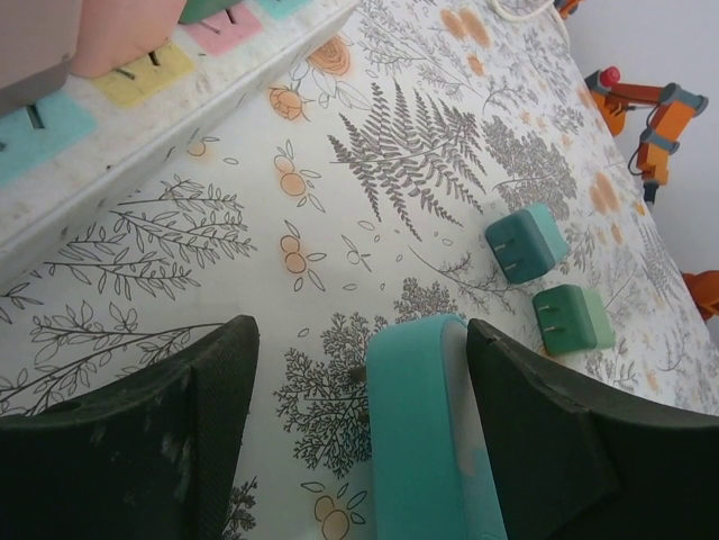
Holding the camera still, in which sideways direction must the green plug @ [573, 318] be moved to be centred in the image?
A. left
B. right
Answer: A. left
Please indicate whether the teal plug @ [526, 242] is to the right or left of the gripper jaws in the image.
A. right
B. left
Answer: A. right
